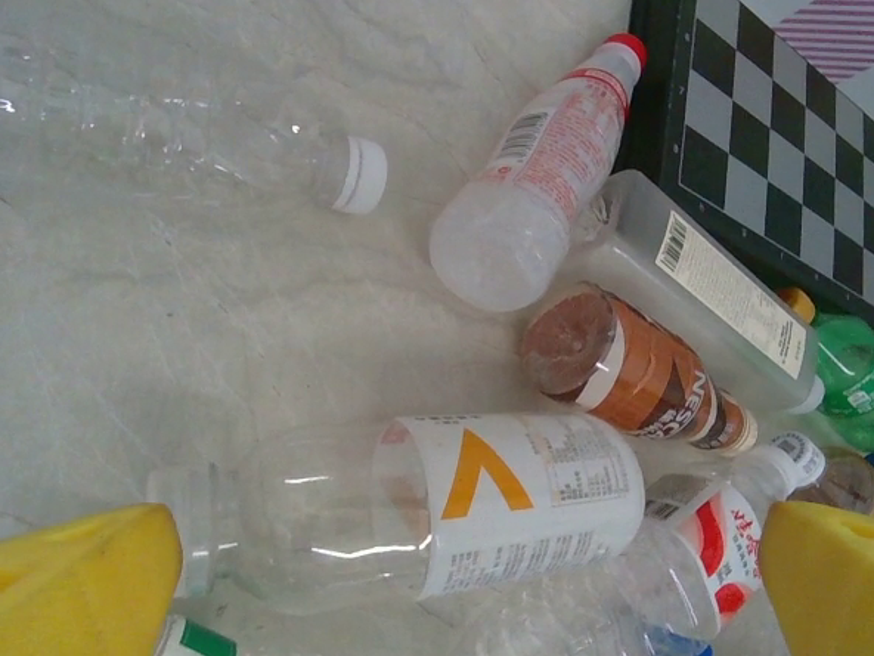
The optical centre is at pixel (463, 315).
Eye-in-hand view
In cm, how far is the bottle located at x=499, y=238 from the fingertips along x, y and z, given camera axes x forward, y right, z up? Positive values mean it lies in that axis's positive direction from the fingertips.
[13.9, 1.3, 6.6]
